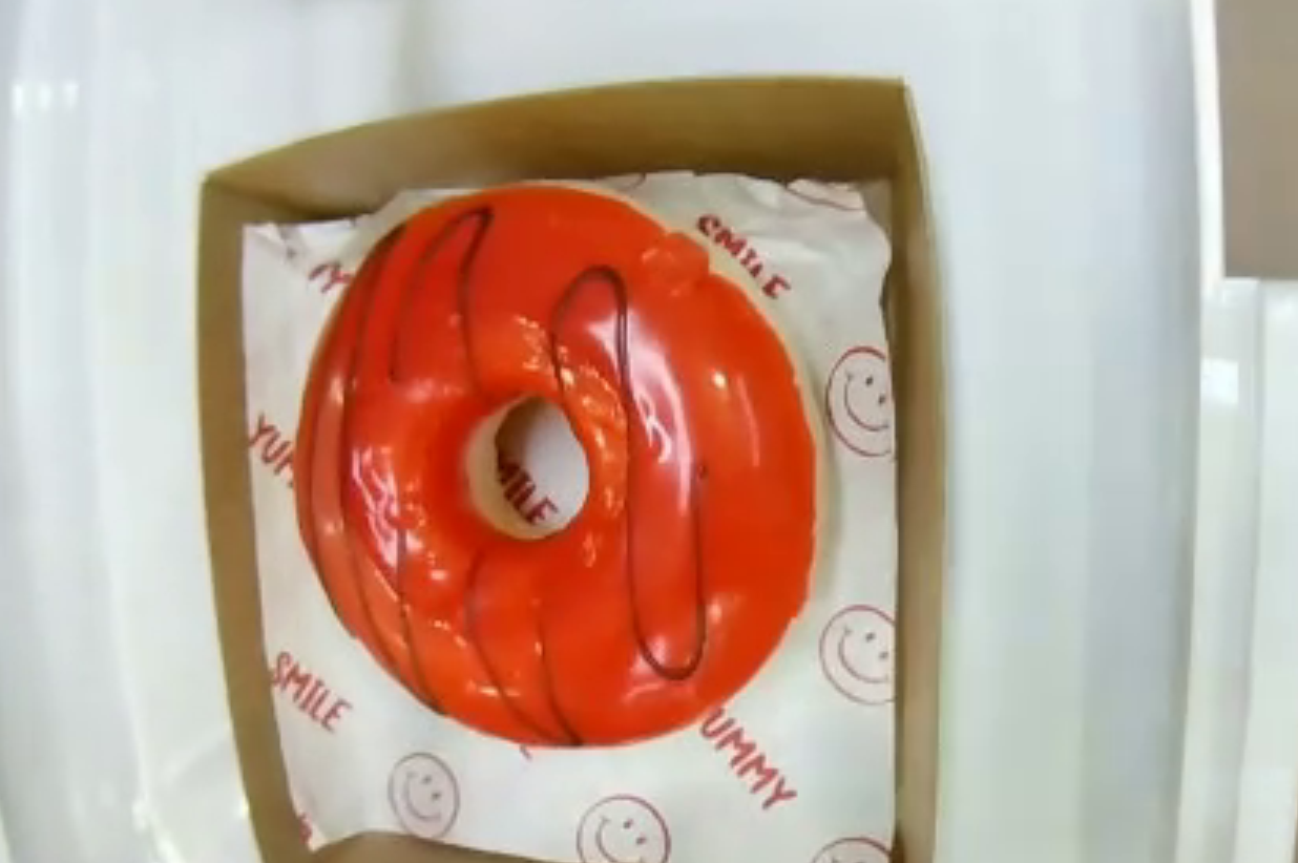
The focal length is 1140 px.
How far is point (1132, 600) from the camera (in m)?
0.183
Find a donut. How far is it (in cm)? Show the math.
Position in the image: (597, 631)
Edges: (557, 187), (557, 744)
Size in the image = 744 - 187 = 557 px
True size: about 8.7 cm
Distance = focal length * true size / size in the image = 1140 * 8.7 / 557 = 17.8 cm
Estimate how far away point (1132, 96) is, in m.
0.166
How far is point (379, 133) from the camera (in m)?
0.170
